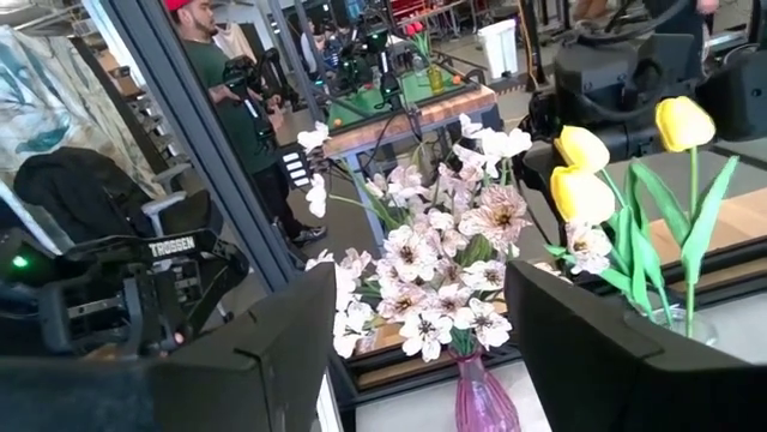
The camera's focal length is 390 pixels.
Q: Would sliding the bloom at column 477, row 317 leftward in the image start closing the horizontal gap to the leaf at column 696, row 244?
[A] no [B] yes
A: A
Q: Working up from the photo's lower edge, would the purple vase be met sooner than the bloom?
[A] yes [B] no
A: A
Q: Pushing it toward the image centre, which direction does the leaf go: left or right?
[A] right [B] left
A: B
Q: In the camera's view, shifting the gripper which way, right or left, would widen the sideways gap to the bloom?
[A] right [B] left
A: B
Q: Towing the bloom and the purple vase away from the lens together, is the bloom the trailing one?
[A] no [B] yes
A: B
